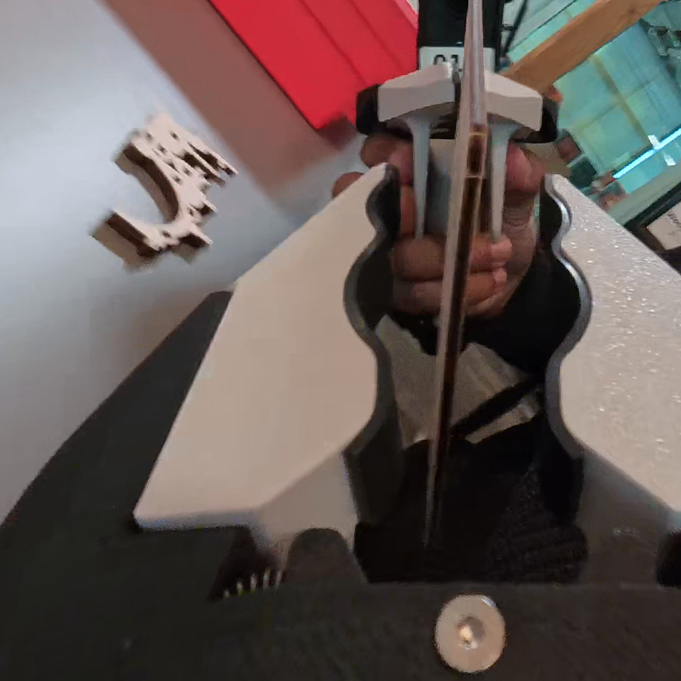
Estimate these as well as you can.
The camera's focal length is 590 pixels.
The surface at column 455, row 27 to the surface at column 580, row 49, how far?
2793 millimeters
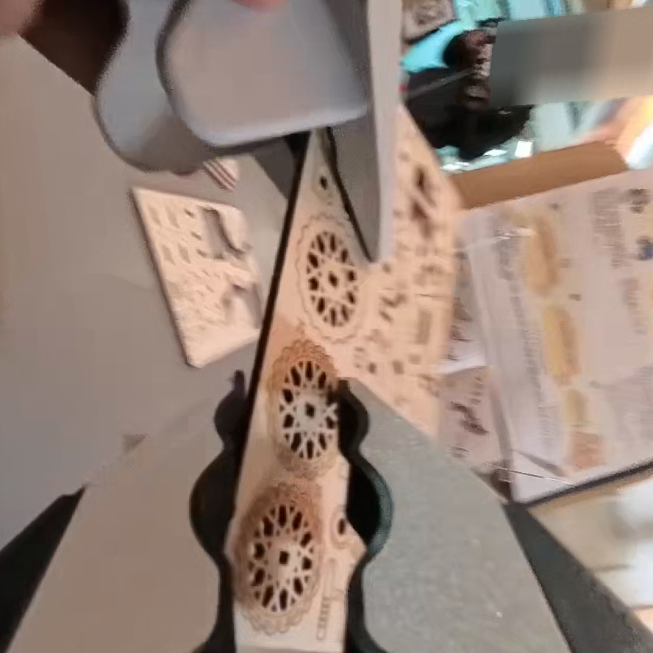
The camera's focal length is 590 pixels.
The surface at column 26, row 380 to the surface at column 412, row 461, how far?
140 millimeters
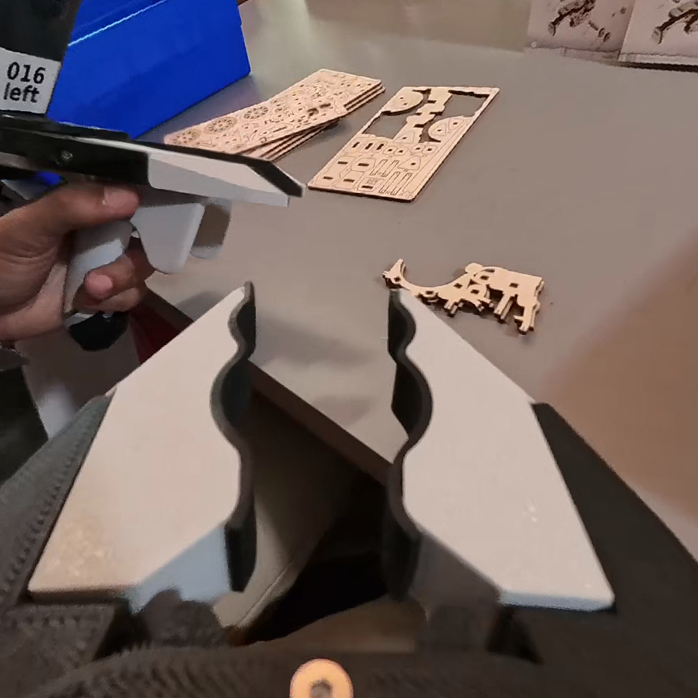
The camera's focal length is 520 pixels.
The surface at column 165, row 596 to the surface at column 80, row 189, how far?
230 millimeters
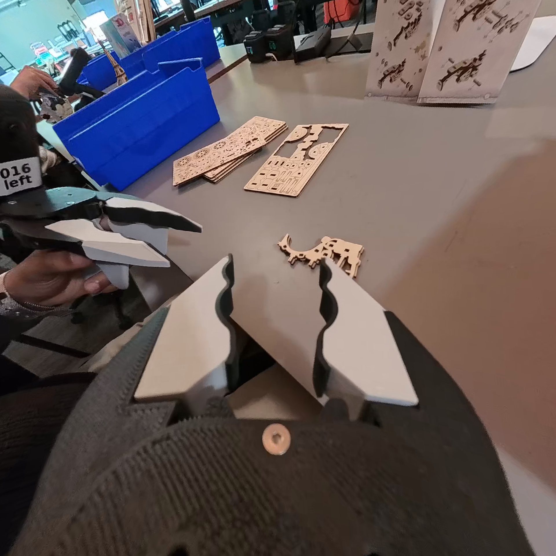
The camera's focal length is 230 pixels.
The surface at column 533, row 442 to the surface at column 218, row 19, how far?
3316 millimeters
